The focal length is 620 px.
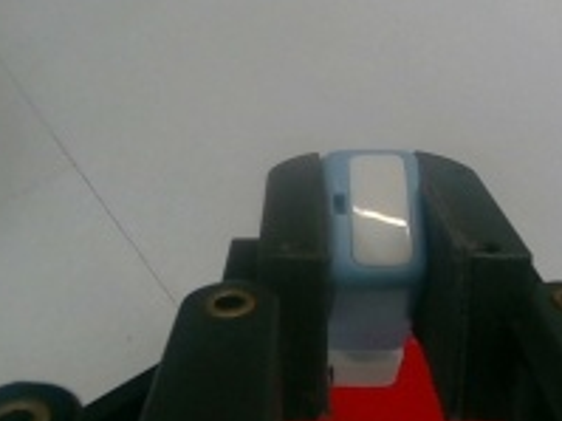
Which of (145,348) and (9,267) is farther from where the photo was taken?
(9,267)

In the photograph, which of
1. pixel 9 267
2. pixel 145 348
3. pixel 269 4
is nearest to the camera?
pixel 145 348

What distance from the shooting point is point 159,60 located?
0.290 m

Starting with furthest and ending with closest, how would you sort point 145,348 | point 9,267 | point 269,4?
point 269,4 > point 9,267 > point 145,348

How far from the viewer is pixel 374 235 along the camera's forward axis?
7.8 cm

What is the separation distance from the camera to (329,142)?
9.85 inches

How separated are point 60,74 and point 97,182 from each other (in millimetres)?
74

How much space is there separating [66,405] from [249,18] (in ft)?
0.900

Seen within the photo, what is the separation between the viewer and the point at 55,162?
25.5 cm

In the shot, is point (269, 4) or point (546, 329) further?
point (269, 4)

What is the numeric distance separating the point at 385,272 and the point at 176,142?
19.2 centimetres

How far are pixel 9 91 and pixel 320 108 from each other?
0.143 meters

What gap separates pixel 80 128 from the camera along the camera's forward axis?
265 mm

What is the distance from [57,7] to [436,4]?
19.7 centimetres

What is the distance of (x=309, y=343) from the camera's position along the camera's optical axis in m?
0.071

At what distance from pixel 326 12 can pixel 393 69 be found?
54mm

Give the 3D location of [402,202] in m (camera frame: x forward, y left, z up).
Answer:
(0.079, -0.016, 0.001)

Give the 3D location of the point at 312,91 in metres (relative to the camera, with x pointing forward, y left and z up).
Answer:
(0.269, -0.014, 0.053)

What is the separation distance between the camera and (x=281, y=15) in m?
0.305

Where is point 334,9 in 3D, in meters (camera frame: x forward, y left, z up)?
(0.306, -0.028, 0.102)

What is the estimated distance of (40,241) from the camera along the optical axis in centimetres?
23.1

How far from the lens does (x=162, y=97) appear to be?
0.900 ft

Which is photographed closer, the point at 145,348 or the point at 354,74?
the point at 145,348
